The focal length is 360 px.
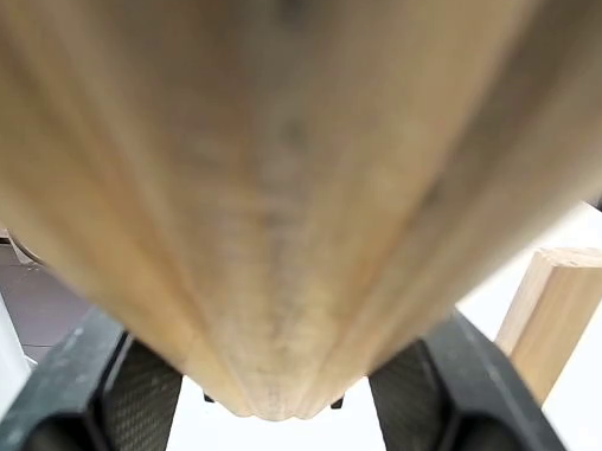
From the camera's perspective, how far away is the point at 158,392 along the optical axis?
0.071 metres

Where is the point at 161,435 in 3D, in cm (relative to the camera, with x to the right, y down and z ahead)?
(-2.9, 4.4, 7.3)

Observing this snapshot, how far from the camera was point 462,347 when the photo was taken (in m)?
0.062

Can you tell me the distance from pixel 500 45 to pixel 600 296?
0.711 feet

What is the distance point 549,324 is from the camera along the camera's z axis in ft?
0.649

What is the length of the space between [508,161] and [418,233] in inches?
0.50

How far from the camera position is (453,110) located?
0.119 feet

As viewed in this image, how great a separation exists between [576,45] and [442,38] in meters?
0.012

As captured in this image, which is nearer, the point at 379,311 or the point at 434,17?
the point at 434,17

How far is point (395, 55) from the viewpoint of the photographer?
0.034 meters

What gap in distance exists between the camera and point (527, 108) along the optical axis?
3.7cm

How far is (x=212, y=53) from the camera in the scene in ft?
0.108

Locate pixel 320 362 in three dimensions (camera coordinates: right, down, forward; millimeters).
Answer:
(4, 27, 70)

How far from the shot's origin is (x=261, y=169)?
40 millimetres

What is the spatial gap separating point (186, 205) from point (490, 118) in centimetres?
3.4

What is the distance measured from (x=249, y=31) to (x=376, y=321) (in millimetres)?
47

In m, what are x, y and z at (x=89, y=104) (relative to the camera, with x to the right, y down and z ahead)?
(-0.021, -0.012, 0.035)

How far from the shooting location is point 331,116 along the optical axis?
0.037 metres

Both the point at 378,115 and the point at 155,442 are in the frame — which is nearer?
the point at 378,115

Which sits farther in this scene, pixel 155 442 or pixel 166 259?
pixel 155 442

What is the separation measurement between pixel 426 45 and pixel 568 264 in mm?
201
